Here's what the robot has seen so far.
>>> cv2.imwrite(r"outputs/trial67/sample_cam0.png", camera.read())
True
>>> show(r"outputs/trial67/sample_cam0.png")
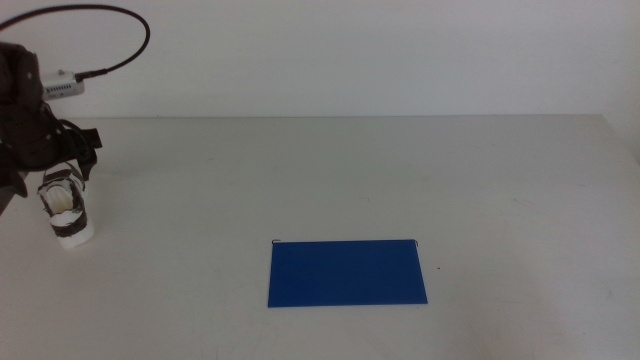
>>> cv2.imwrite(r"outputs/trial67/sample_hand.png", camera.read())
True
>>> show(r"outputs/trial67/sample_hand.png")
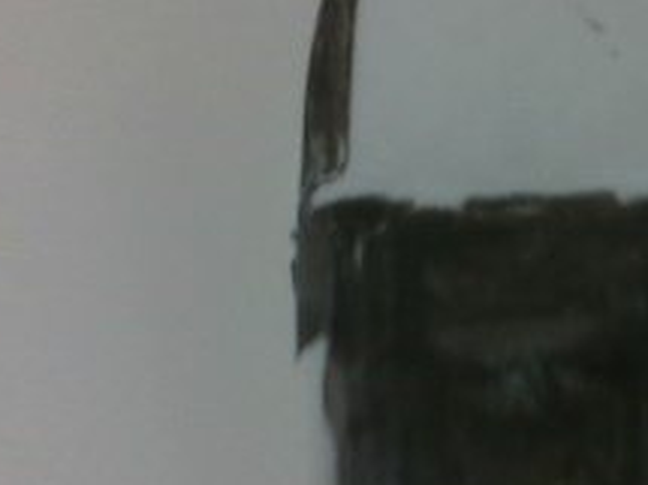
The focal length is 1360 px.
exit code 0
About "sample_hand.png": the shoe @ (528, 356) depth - 0.110m.
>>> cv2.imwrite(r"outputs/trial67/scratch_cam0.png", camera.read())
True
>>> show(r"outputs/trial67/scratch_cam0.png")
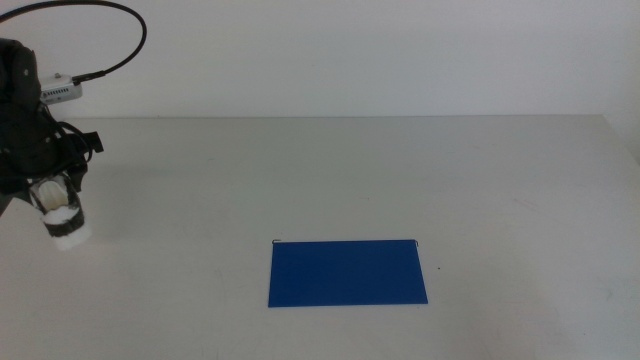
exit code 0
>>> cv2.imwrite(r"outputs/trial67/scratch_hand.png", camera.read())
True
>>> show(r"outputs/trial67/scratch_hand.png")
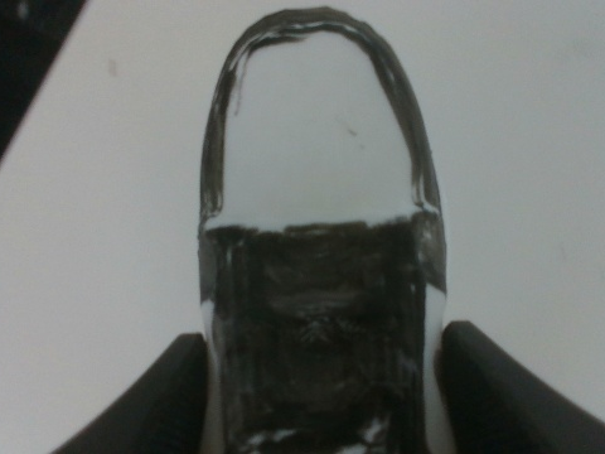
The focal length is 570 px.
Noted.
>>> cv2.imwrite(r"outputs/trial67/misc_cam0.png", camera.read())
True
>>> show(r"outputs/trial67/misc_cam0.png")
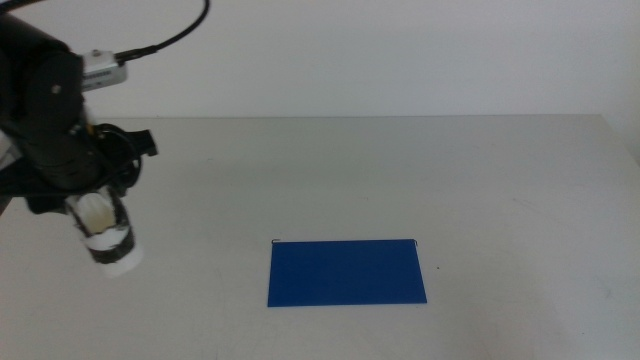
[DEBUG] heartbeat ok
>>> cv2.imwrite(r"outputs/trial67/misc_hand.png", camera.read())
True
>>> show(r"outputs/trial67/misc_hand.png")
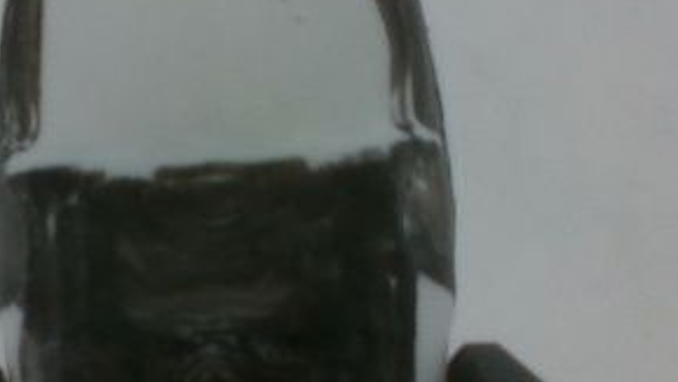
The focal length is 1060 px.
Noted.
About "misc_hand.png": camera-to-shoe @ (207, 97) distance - 0.096m.
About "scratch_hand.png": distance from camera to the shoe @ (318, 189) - 0.096m.
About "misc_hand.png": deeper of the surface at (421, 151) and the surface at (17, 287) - The surface at (421, 151).
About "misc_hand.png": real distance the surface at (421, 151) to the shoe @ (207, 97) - 0.164m.
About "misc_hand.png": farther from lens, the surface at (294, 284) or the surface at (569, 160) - The surface at (569, 160).
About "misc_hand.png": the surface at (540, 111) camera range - 0.269m.
